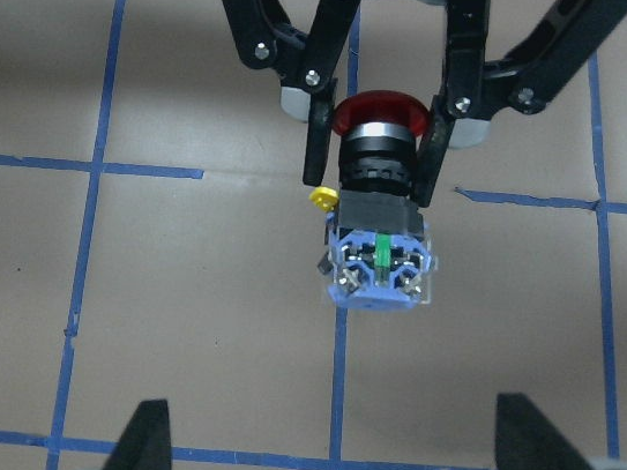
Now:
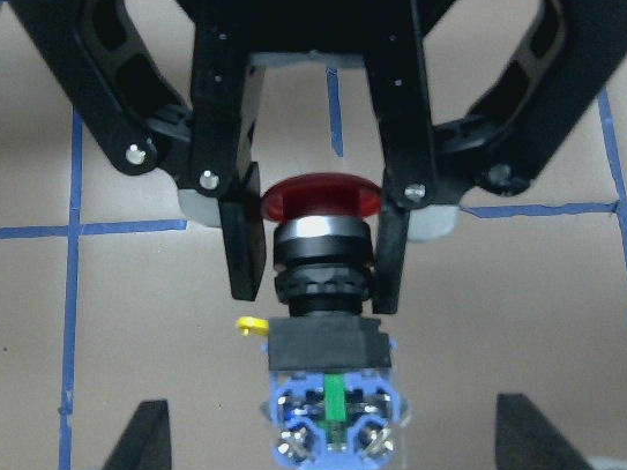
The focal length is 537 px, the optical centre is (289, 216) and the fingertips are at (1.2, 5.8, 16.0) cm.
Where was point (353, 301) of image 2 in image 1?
[400, 189]
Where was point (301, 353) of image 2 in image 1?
[362, 216]
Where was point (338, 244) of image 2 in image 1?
[395, 144]
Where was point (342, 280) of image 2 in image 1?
[395, 170]
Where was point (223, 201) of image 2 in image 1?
[315, 100]
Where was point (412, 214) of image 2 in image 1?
[456, 123]
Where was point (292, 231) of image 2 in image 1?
[360, 132]
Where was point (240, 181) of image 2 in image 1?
[331, 86]
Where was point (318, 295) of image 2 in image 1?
[376, 179]
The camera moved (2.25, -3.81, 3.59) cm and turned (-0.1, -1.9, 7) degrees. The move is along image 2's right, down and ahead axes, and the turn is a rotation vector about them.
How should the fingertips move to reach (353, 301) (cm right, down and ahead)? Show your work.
Same point in image 1: (400, 189)
Lens distortion: small
Corrected for the turn = (400, 189) rotated by (0.1, 1.9, -7) degrees = (414, 173)
Disparity in y = 173 - 301 = -128 px
Pixels from centre = 173 - 216 = -43 px
Depth = (focal length · move down - pixels from centre · move ahead) / disparity = (537 · (-3.81) - (-43) · 3.59) / (-128) = (-2045.97 - (-154.37)) / (-128) = -1891.6 / (-128) = 14.8 cm
Right of the camera = (x - centre x) · depth / focal length = (353 - 289) · 14.8 / 537 = 1.8 cm
Down from the camera = (y - centre y) · depth / focal length = (301 - 216) · 14.8 / 537 = 2.3 cm
From the fingertips = (right, down, depth) - fingertips = (1.8, 2.3, 14.8) - (1.2, 5.8, 16.0) = (0.6, -3.5, -1.2) cm
Is that point where the fingertips would close? no
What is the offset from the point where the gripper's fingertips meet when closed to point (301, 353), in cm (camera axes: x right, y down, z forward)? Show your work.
Same point in image 1: (362, 216)
Lens distortion: small
Corrected for the turn = (362, 216) rotated by (0.1, 1.9, -7) degrees = (380, 205)
Disparity in y = 205 - 353 = -148 px
Pixels from centre = 205 - 216 = -11 px
Depth = (focal length · move down - pixels from centre · move ahead) / disparity = (537 · (-3.81) - (-11) · 3.59) / (-148) = (-2045.97 - (-39.49)) / (-148) = -2006.48 / (-148) = 13.6 cm
Right of the camera = (x - centre x) · depth / focal length = (301 - 289) · 13.6 / 537 = 0.3 cm
Down from the camera = (y - centre y) · depth / focal length = (353 - 216) · 13.6 / 537 = 3.5 cm
From the fingertips = (right, down, depth) - fingertips = (0.3, 3.5, 13.6) - (1.2, 5.8, 16.0) = (-0.9, -2.3, -2.4) cm
Is that point where the fingertips would close? no
